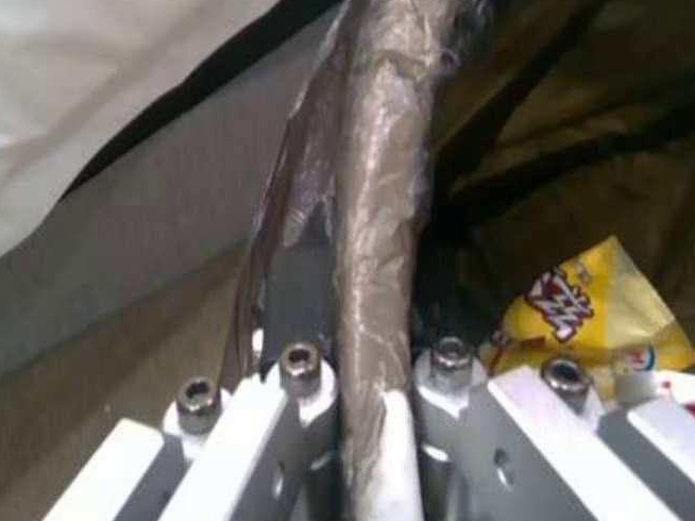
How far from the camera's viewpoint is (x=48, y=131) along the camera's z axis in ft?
1.007

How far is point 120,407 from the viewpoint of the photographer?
525 millimetres

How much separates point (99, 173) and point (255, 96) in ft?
0.552

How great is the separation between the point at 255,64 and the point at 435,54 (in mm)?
426

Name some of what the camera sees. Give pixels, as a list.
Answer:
- yellow wrapper [583,311]

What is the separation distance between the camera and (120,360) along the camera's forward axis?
0.549 metres

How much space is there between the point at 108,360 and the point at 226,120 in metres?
0.235

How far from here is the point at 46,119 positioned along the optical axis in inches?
11.87

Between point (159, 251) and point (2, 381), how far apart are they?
19.3 centimetres

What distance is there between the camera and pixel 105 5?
284 millimetres

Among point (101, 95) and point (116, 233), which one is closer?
point (101, 95)

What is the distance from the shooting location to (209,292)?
1.972 feet

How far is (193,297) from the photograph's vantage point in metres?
0.596

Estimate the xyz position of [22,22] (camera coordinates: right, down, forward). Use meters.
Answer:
(-0.176, -0.096, 0.259)

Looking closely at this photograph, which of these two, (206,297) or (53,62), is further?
(206,297)

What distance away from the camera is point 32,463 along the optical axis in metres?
0.490

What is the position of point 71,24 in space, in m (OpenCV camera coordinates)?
(-0.158, -0.101, 0.277)
